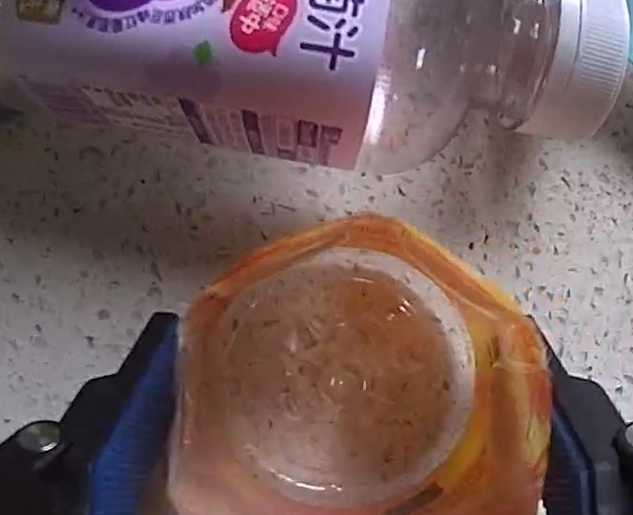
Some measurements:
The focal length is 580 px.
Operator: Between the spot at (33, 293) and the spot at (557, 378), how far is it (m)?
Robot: 0.116m.
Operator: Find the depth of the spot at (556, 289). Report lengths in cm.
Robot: 12.9cm.
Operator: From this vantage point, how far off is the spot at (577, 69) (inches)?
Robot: 3.6in.
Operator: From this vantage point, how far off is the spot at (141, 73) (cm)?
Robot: 8.7cm.
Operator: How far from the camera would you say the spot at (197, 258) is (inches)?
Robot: 5.2in.
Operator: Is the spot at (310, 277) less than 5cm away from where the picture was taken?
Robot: No.
